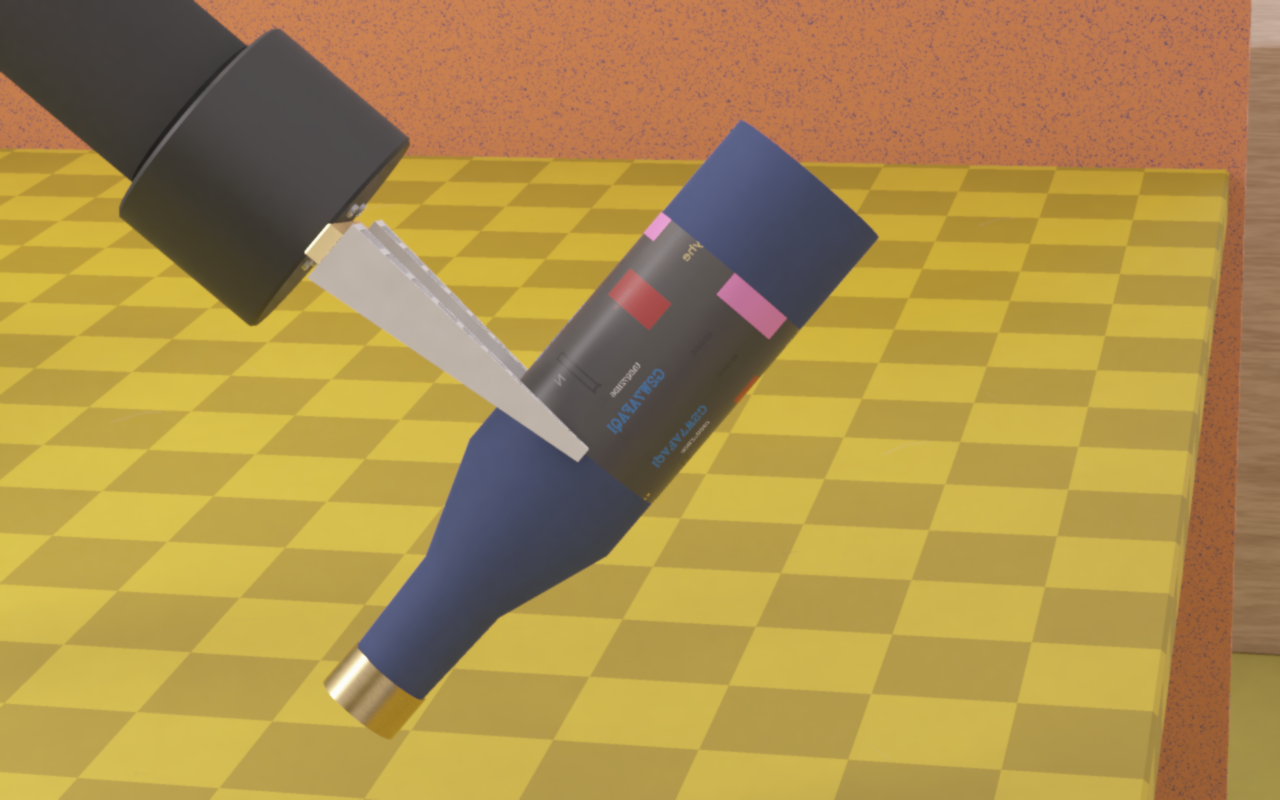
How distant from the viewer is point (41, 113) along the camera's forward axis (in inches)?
74.78

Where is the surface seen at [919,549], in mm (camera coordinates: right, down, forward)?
(118, 63, 1174)

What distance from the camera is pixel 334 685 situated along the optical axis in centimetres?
91.6

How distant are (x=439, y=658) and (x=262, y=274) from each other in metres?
0.139

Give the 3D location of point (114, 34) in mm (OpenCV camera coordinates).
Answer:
(-166, -115, 880)

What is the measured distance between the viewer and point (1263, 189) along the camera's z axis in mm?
2614

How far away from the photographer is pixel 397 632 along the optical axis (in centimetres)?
91.2

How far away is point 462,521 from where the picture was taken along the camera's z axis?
906 mm

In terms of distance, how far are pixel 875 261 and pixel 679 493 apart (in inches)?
14.41

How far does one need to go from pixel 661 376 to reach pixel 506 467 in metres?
0.058

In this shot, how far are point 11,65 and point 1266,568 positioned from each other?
6.687 ft

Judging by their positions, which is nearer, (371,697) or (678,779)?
(371,697)

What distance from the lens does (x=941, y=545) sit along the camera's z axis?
3.863ft

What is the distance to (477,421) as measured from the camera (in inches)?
53.10

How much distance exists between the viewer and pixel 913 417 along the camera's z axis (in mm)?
1328

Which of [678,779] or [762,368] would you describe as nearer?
[762,368]

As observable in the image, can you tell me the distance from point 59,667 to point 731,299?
0.359m

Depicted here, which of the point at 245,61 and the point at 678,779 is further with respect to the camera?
the point at 678,779

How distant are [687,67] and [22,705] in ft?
2.735

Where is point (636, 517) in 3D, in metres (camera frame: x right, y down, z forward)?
(-0.001, 0.039, 0.914)

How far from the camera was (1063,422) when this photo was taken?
1.313 meters
